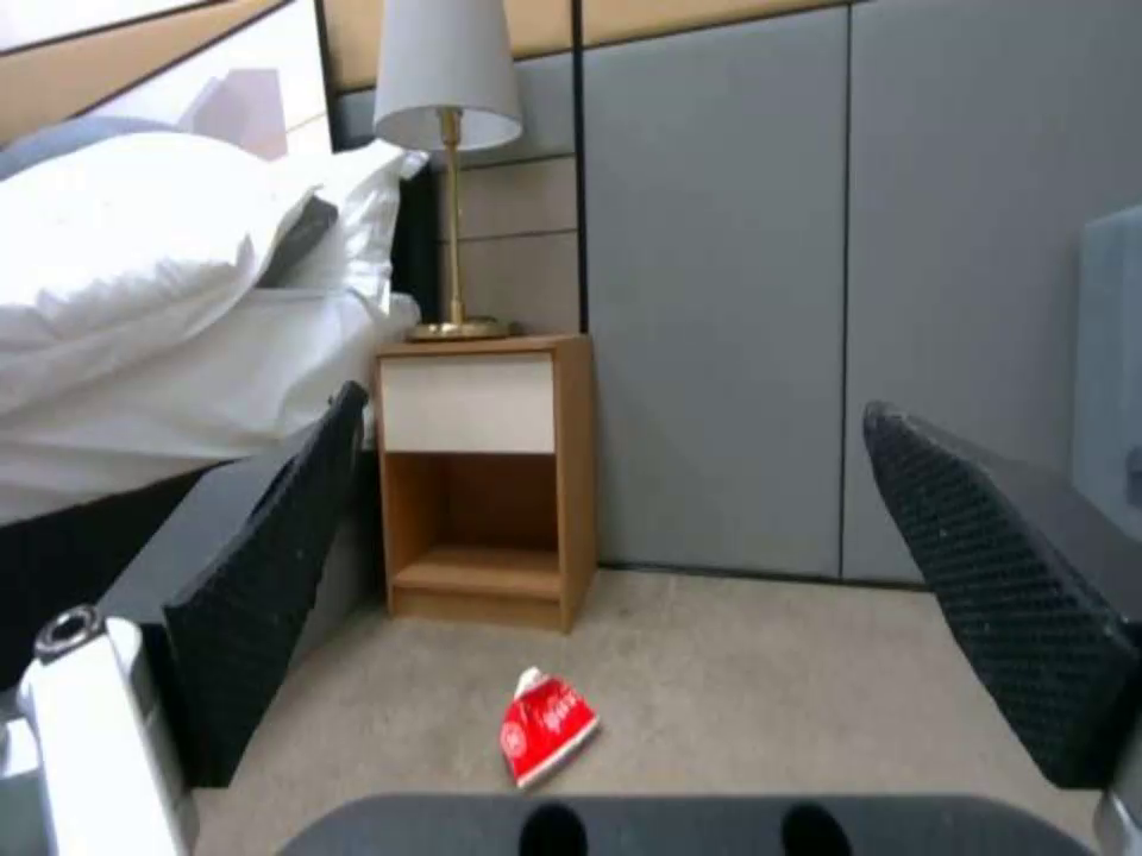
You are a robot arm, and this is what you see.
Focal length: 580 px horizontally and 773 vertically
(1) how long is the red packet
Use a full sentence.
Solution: In real life, the red packet is about 13.4 cm long.
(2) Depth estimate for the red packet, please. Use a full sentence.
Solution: The camera depth at the red packet is 78.1 cm.
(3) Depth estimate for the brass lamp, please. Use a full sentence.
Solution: The brass lamp sits 105.3 cm from the camera.
